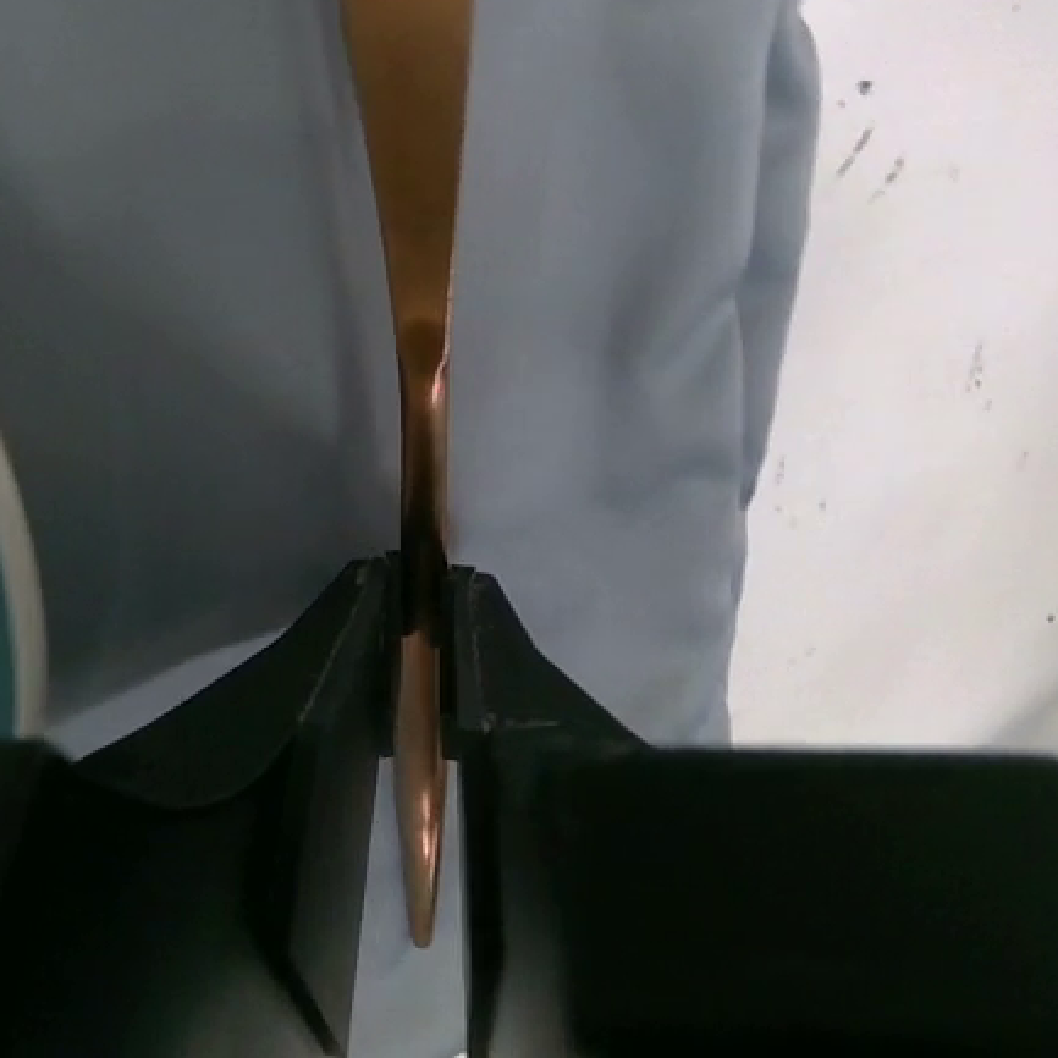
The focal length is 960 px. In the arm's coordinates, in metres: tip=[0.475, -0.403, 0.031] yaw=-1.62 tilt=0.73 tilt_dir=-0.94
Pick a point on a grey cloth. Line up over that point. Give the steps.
Grey cloth: at (81, 86)
Going straight down, the gripper lands at: (415, 587)
Error right in the image ≈ -0.039 m
Error up in the image ≈ 0.073 m
Image right, in the arm's axes = (cos(yaw), sin(yaw)) = (cos(-1.62), sin(-1.62)) = (-0.049, -0.999)
Image up, in the arm's axes = (-sin(yaw), cos(yaw)) = (0.999, -0.049)
Move = error right × image right + error up × image up = -0.039 × (-0.049, -0.999) + 0.073 × (0.999, -0.049) = (0.075, 0.035) m
Target = tip + move = (0.475, -0.403) + (0.075, 0.035) = (0.550, -0.368) m
Length of the move = √(0.075² + 0.035²) = 0.083 m
Lined up before the move (within 0.02 m)? 0.083 ≥ 0.02, so no
